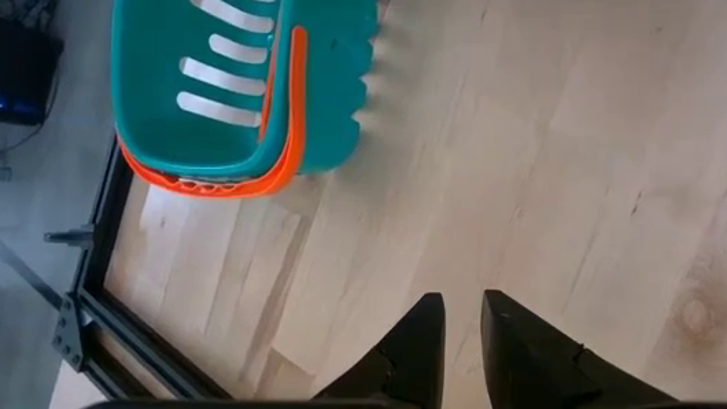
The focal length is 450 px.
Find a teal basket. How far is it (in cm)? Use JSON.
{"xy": [198, 39], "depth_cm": 32.0}
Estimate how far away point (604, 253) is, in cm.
24.0
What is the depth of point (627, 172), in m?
0.236
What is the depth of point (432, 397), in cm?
7.4
